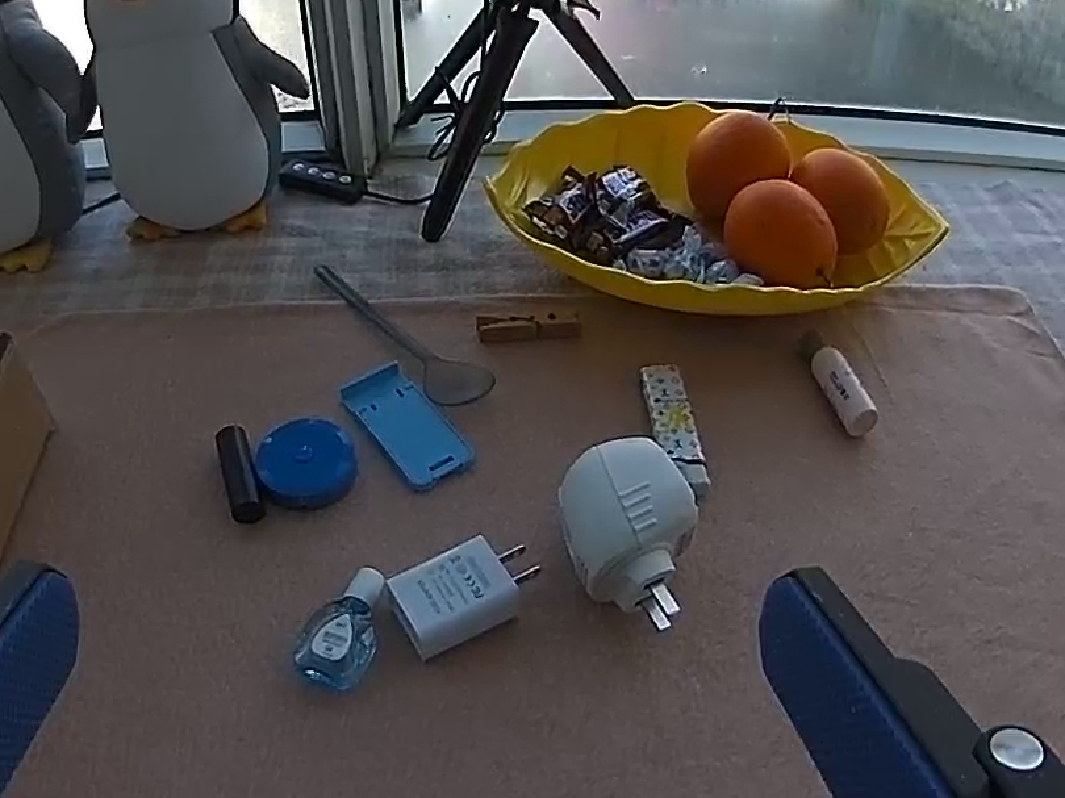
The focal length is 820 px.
(1) Sweeping your eyes across this photo in one direction, from which side, left or right, should you start so that the small white bottle at 855,409 is seen before the blue disc?
Solution: right
(2) If a spotlight crossed the photo starting at the right edge, would it light the blue disc after or before lighting the centre?
Solution: after
